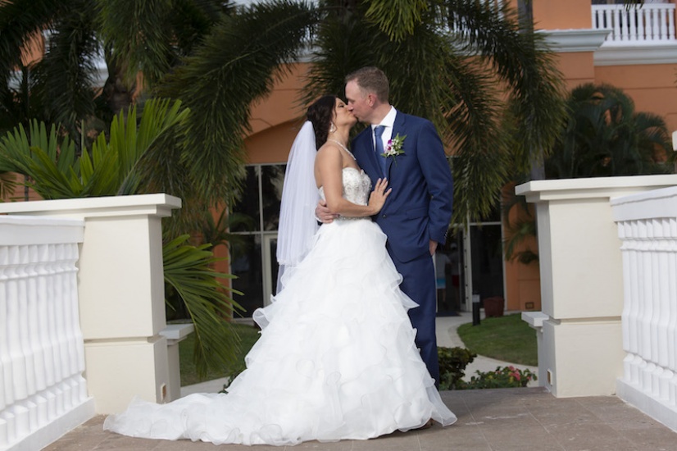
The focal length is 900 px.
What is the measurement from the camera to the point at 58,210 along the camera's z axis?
5.71m

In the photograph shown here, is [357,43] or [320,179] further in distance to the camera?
[357,43]

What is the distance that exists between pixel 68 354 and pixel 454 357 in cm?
491

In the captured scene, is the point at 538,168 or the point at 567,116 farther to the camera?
the point at 538,168

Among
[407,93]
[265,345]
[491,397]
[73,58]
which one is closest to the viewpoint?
[265,345]

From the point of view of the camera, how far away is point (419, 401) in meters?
4.86

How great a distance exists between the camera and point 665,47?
21.3 m

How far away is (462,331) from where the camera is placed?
749 inches

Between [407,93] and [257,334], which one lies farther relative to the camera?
[257,334]

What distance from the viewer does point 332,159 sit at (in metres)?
5.18

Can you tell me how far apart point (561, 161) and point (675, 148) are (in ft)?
46.1

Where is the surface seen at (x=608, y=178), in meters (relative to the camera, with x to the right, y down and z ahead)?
(1.74, -0.30, 5.80)

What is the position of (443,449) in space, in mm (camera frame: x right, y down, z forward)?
(527, 1121, 4488)

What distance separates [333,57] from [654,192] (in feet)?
18.3

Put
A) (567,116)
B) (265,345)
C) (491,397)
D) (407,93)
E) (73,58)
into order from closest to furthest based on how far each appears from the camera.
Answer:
1. (265,345)
2. (491,397)
3. (407,93)
4. (567,116)
5. (73,58)

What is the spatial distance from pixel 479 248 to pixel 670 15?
23.9ft

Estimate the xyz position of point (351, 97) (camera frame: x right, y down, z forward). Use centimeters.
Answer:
(7, -75, 525)

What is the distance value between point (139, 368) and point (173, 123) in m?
1.99

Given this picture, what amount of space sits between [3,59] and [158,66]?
494 cm

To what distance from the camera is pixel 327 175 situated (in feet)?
17.0

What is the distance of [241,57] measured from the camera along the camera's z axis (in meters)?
9.38

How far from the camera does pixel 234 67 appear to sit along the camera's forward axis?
9.31 metres

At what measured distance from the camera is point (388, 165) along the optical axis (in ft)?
17.4
